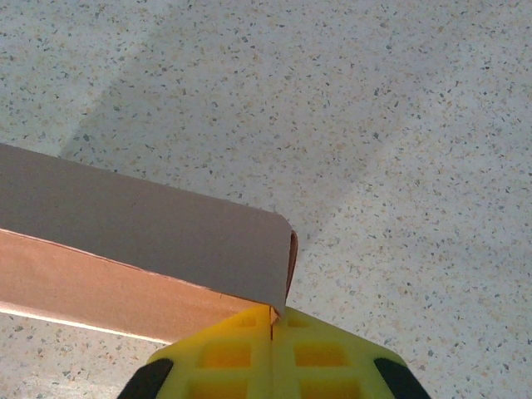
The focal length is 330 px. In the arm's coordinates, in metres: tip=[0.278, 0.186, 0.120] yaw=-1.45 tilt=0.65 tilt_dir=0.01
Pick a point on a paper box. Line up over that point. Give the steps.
Paper box: pixel (125, 258)
Going straight down, the gripper lands at: (257, 291)
Error right in the picture ~ -0.039 m
Error up in the picture ~ 0.019 m
Picture right, in the arm's axes = (cos(yaw), sin(yaw)) = (cos(-1.45), sin(-1.45)) = (0.121, -0.993)
Picture up, in the arm's axes = (-sin(yaw), cos(yaw)) = (0.993, 0.121)
Move = error right * picture right + error up * picture up = -0.039 * (0.121, -0.993) + 0.019 * (0.993, 0.121) = (0.014, 0.041) m
Target = tip + move = (0.278, 0.186) + (0.014, 0.041) = (0.292, 0.227) m
Length of the move = sqrt(0.014**2 + 0.041**2) = 0.043 m
Lined up to begin with (within 0.02 m)? 0.043 >= 0.02, so no
